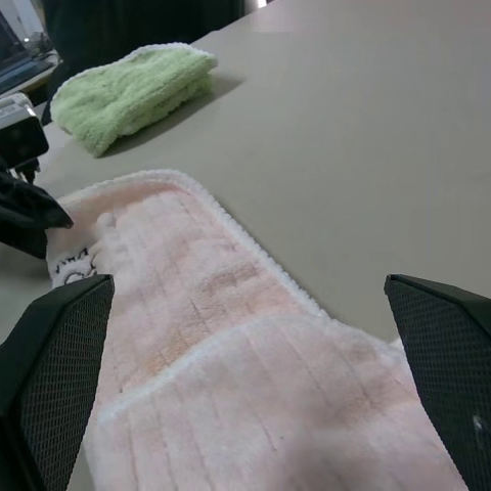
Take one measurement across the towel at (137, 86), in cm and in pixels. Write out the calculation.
True size ≈ 17.8 cm
Endpoints: (64, 129), (200, 50)
Size in the image = √((200 − 64)² + (129 − 50)²) = 157 px
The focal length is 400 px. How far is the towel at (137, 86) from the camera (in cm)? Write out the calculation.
Depth = focal length × true size ÷ size in the image = 400 × 17.8 ÷ 157 = 45.4 cm
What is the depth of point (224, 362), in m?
0.158
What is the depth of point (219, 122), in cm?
38.5
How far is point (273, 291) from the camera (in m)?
0.196
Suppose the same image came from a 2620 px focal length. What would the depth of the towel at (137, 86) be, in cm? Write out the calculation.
Depth = focal length × true size ÷ size in the image = 2620 × 17.8 ÷ 157 = 297.0 cm
